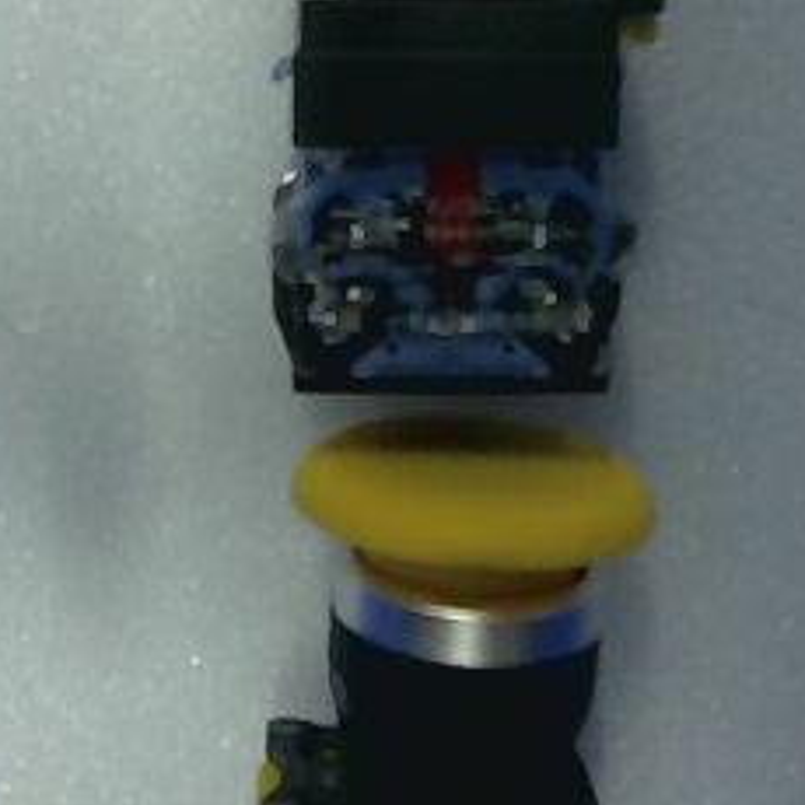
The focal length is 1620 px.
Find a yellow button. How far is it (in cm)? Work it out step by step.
Position in the image: (428, 491)
Edges: (295, 493), (649, 493)
Size in pixels = 649 - 295 = 354 px
Actual size ≈ 3.9 cm
Distance from the camera = focal length · actual size / size in pixels = 1620 · 3.9 / 354 = 17.8 cm
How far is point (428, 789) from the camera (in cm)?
17.5
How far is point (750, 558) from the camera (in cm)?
20.2
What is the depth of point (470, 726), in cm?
17.3
